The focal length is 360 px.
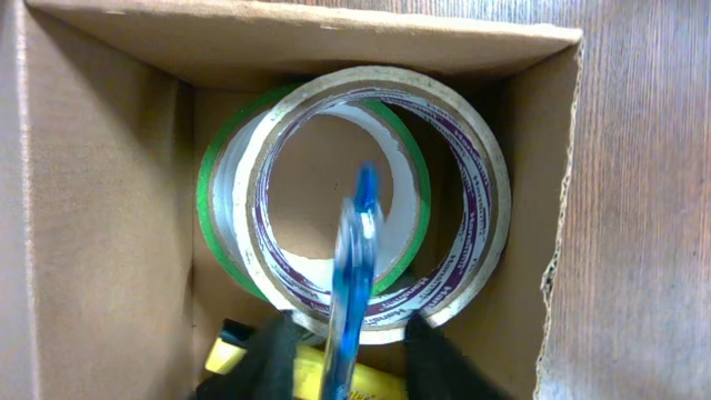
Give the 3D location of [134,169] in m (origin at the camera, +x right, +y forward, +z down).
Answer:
(-0.081, 0.131, -0.012)

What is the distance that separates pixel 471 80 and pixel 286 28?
0.071m

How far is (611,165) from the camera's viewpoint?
19.5 cm

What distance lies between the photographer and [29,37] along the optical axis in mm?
84

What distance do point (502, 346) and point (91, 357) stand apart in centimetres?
13.0

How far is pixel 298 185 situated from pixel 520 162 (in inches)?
4.33

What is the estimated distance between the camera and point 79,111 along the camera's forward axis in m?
0.101

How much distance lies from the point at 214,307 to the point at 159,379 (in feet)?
0.140

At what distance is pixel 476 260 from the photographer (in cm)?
12.1

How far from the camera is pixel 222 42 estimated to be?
102 millimetres

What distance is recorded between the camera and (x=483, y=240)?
12.1 cm

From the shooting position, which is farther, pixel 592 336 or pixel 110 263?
pixel 592 336

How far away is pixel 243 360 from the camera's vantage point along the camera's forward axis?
6.6 centimetres

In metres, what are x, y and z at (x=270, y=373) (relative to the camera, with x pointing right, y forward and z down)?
(-0.017, 0.068, 0.033)

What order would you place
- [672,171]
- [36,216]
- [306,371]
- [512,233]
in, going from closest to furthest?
1. [36,216]
2. [512,233]
3. [306,371]
4. [672,171]

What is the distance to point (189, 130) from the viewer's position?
0.573 feet

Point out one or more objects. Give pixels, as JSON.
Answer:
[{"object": "blue pen", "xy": [353, 261]}]

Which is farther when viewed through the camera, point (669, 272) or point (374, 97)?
point (669, 272)
